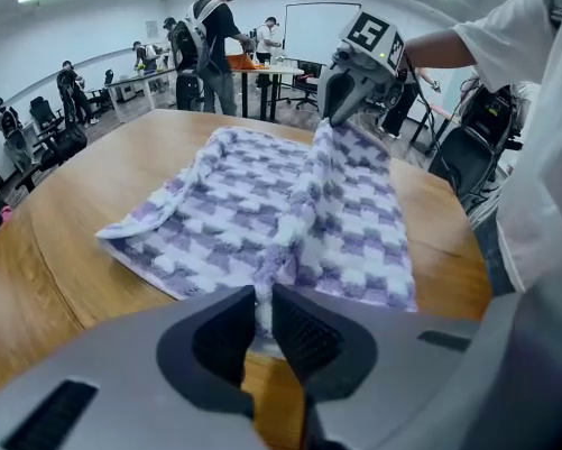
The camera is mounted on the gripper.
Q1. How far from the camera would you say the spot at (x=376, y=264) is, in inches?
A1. about 6.5 in

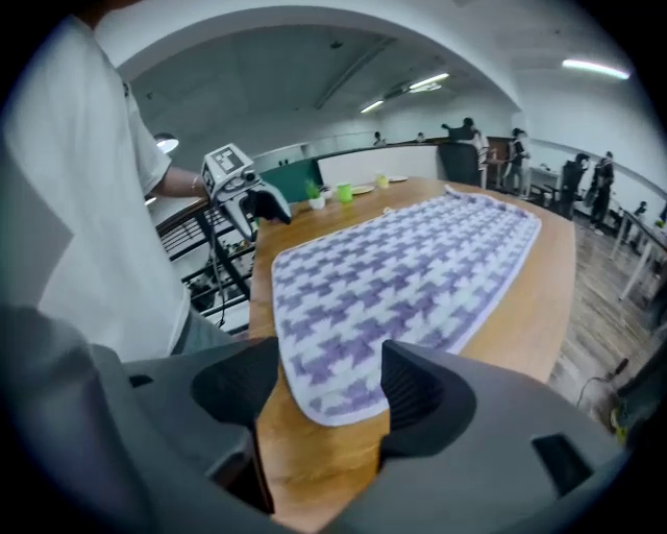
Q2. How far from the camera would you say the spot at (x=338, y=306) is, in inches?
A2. about 9.1 in

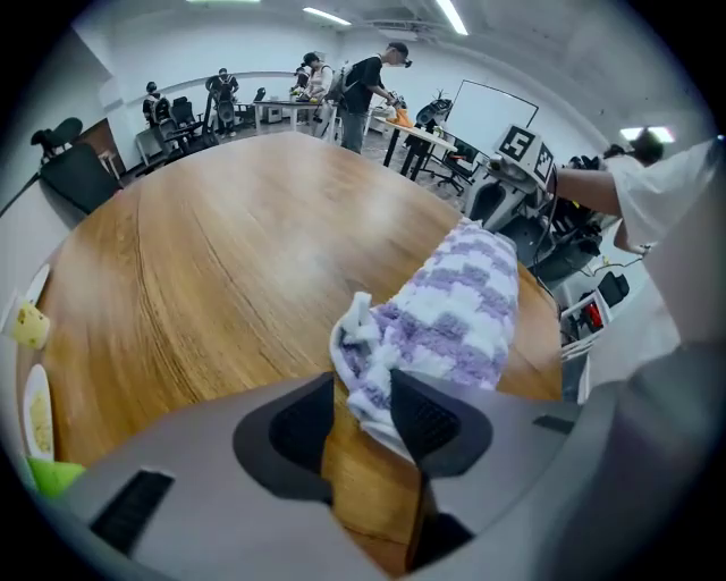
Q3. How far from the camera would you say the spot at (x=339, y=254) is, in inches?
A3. about 7.4 in

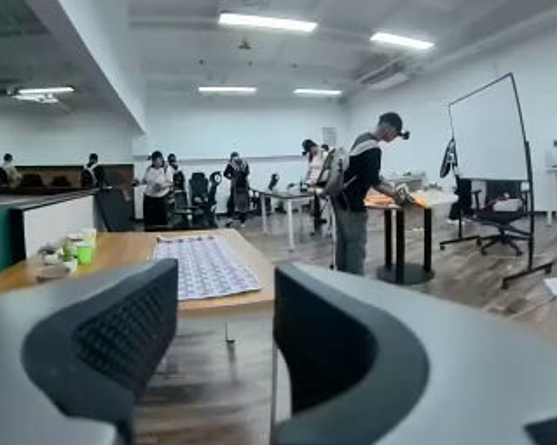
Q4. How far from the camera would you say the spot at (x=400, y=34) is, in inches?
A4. about 132.2 in

